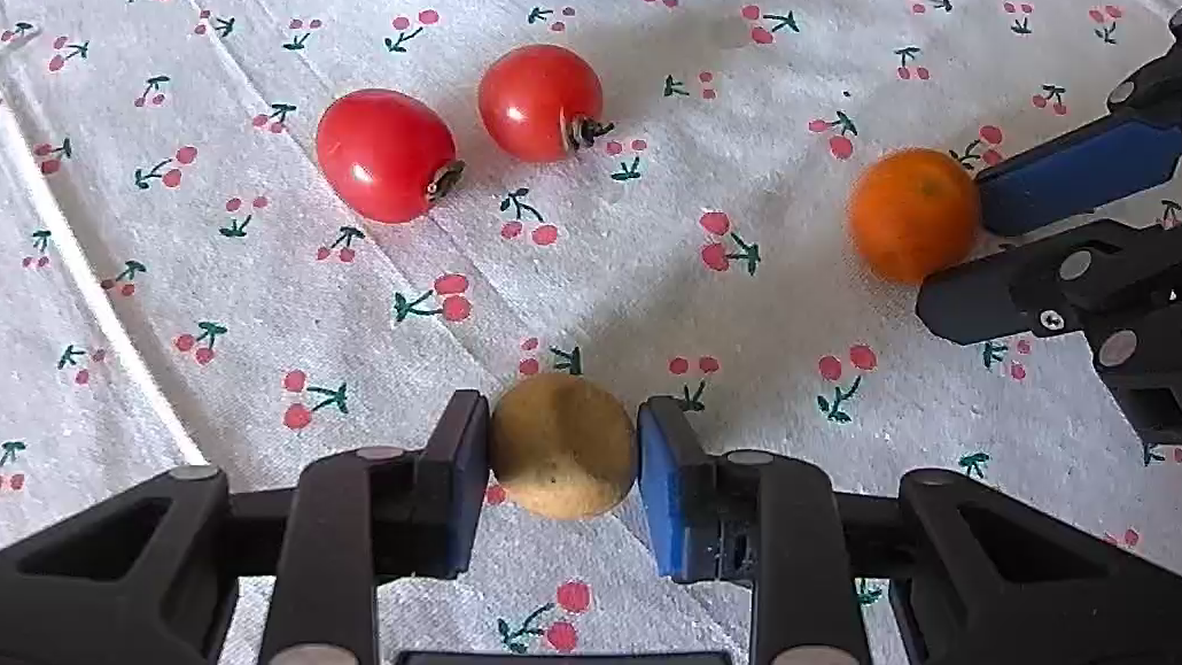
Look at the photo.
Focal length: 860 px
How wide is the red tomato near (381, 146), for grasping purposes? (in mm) 33 millimetres
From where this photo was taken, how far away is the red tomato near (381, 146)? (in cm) 18.5 centimetres
